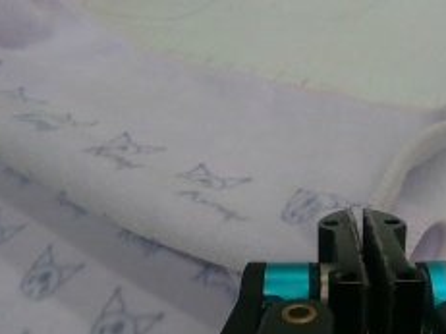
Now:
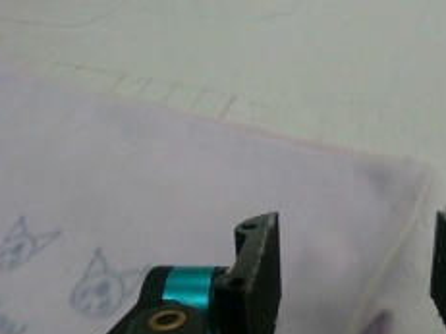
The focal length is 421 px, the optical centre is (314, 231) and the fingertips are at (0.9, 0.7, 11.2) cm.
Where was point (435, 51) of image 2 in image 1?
out of view
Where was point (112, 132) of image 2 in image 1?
[209, 94]
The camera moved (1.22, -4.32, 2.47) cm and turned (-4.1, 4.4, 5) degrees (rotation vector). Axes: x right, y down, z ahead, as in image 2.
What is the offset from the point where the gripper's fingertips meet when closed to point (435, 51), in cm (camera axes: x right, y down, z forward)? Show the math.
Same point in image 1: out of view, so can't triangulate
Depth by eye ≈ 20.4 cm
Right of the camera = (x − centre x) × depth / focal length = (435 − 314) × 20.4 / 421 = 5.9 cm
Down from the camera = (y − centre y) × depth / focal length = (51 − 231) × 20.4 / 421 = -8.7 cm
From the fingertips = (right, down, depth) − fingertips = (5.9, -8.7, 20.4) − (0.9, 0.7, 11.2) = (5.0, -9.4, 9.2) cm
Between the fingers? no
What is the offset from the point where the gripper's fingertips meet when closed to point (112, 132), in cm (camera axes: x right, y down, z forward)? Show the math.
Same point in image 1: (209, 94)
Lens distortion: small
With the camera's turn undone = (209, 94) rotated by (4.1, -4.4, -5) degrees = (157, 68)
Disparity in y = 68 − 132 = -64 px
Pixels from centre = 68 − 231 = -163 px
Depth = (focal length × move down − pixels from centre × move ahead) / disparity = (421 × (-4.32) − (-163) × 2.47) / (-64) = (-1818.72 − (-402.61)) / (-64) = -1416.11 / (-64) = 22.1 cm
Right of the camera = (x − centre x) × depth / focal length = (112 − 314) × 22.1 / 421 = -10.6 cm
Down from the camera = (y − centre y) × depth / focal length = (132 − 231) × 22.1 / 421 = -5.2 cm
From the fingertips = (right, down, depth) − fingertips = (-10.6, -5.2, 22.1) − (0.9, 0.7, 11.2) = (-11.5, -5.9, 10.9) cm
Between the fingers? no
